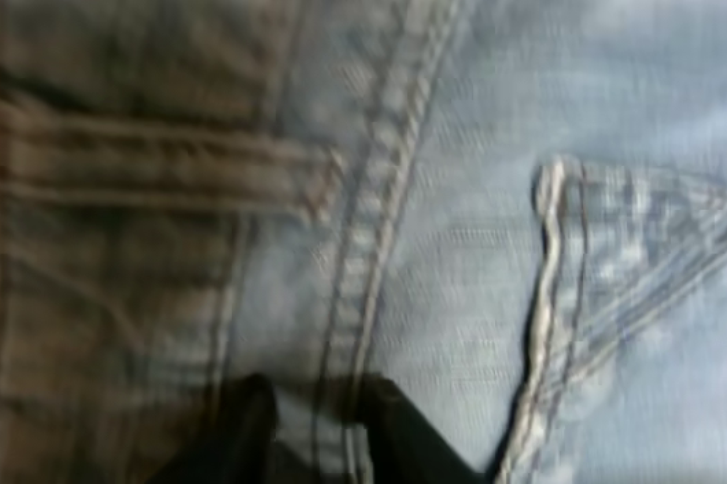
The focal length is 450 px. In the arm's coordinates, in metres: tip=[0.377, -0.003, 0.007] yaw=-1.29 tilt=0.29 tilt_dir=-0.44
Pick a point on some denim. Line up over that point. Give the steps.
Denim: at (329, 187)
Going straight down, the gripper lands at: (307, 366)
Offset right in the image: about 0.005 m
Offset up in the image: about 0.043 m
Image right, in the arm's axes = (cos(yaw), sin(yaw)) = (cos(-1.29), sin(-1.29)) = (0.277, -0.961)
Image up, in the arm's axes = (-sin(yaw), cos(yaw)) = (0.961, 0.277)
Move = offset right * image right + offset up * image up = 0.005 * (0.277, -0.961) + 0.043 * (0.961, 0.277) = (0.043, 0.007) m
Target = tip + move = (0.377, -0.003) + (0.043, 0.007) = (0.420, 0.004) m
Length of the move = sqrt(0.043^2 + 0.007^2) = 0.044 m
Already lined up (within 0.02 m)? 0.044 >= 0.02, so no
